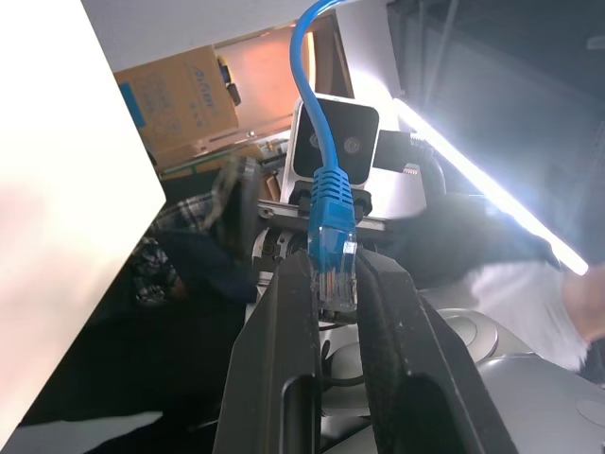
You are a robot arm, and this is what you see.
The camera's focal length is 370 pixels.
1. Which sits further from the lens, the surface at (400, 238) or the surface at (422, 343)?
A: the surface at (422, 343) B: the surface at (400, 238)
B
2. How much distance lies between the surface at (400, 238) and the surface at (363, 211), point to point?
A: 40 mm B: 70 mm C: 23 mm
C
3. I want to know how far the surface at (262, 300) is from the camera.
A: 74 mm B: 110 mm C: 50 mm
A
4. Is it the case that the surface at (323, 197) lies farther from the camera than the surface at (363, 211)?
A: Yes B: No
B
5. From the camera, how far is the surface at (261, 205)?
A: 160 mm B: 98 mm
A
6. need distance the surface at (262, 300) to the surface at (290, 322)
Measure in mm.
9 mm
